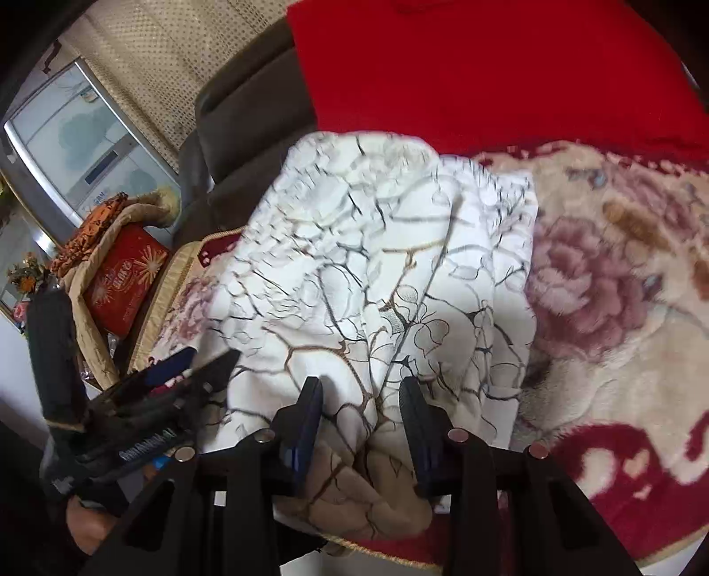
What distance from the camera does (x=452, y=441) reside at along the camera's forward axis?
0.07m

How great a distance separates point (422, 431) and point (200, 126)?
98.6 centimetres

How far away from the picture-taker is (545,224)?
19.4cm

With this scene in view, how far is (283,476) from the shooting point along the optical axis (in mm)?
65

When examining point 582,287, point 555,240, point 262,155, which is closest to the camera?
point 582,287

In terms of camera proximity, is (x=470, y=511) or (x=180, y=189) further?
(x=180, y=189)

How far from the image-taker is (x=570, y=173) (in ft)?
0.66

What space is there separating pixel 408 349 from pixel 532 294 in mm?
121

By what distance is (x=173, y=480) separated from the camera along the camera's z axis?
0.05m

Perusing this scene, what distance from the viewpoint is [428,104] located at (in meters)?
0.35

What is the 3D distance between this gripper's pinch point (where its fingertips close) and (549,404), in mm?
118

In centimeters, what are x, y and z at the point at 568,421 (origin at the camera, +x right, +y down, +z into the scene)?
(12.7, 6.6, 11.9)

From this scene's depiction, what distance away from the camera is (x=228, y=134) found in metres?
0.58

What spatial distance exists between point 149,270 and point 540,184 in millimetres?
890

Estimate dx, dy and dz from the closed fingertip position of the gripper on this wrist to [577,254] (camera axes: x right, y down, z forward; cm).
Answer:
(17.3, -8.3, 3.4)

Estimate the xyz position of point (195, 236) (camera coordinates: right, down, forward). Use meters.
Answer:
(-0.505, -0.232, 0.705)

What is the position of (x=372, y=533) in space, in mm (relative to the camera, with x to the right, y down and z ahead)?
(5, 90, 84)

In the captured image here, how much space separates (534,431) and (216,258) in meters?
0.69

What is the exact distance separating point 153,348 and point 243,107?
665mm

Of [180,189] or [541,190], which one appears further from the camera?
[180,189]

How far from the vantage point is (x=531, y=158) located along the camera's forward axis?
0.26 m

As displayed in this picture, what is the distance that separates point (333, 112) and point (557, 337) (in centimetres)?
50.4

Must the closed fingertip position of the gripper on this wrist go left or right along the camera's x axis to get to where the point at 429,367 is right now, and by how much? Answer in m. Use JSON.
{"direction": "right", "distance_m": 0.031}

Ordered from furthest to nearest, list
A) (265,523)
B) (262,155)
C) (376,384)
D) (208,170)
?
(208,170), (262,155), (376,384), (265,523)

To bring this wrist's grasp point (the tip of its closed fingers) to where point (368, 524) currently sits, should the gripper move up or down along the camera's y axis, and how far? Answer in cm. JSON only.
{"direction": "down", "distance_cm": 5.0}

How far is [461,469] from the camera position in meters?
0.06

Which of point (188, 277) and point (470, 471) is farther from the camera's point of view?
point (188, 277)
